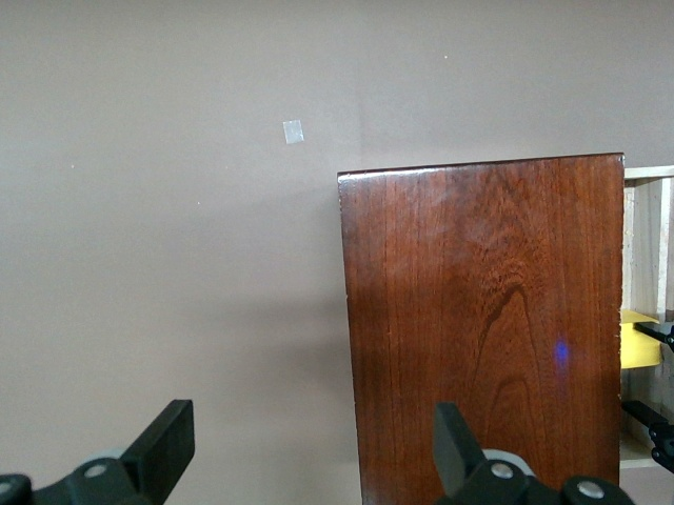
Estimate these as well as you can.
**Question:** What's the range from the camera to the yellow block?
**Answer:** 421 millimeters

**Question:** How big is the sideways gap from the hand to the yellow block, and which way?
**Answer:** 321 millimeters to the right

